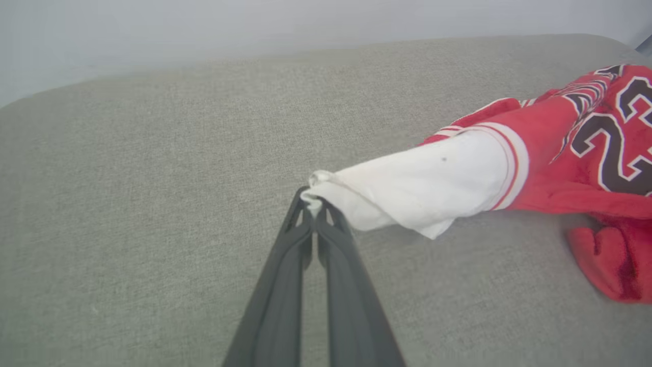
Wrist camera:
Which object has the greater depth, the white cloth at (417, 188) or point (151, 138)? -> point (151, 138)
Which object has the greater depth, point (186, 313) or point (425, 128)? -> point (425, 128)
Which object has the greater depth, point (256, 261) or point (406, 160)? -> point (256, 261)
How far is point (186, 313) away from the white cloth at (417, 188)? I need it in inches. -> 6.6
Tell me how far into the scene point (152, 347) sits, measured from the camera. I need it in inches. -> 6.0
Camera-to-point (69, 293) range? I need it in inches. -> 6.4
